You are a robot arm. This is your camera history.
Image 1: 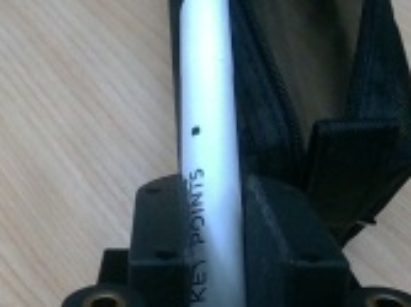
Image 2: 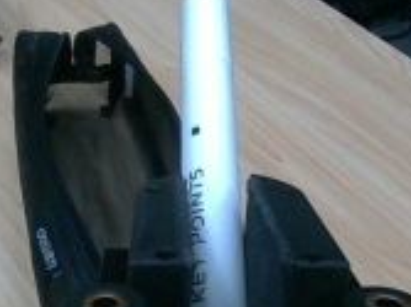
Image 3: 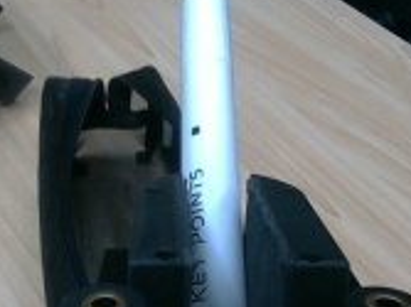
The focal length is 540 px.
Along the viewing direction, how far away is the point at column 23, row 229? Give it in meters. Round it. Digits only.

0.27

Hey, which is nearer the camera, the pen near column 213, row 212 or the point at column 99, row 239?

pen near column 213, row 212

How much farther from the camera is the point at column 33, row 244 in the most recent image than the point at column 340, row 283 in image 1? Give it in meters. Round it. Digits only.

0.19

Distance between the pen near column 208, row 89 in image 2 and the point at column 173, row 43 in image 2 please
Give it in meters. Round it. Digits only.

0.30

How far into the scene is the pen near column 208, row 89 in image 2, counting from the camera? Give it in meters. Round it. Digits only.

0.13

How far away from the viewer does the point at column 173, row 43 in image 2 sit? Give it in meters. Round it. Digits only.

0.42

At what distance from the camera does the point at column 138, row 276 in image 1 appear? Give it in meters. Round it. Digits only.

0.07

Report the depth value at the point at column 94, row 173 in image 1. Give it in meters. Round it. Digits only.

0.21

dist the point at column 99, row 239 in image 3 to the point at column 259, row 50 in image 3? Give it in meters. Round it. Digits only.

0.22

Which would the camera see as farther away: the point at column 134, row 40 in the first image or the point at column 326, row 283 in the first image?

point at column 134, row 40 in the first image

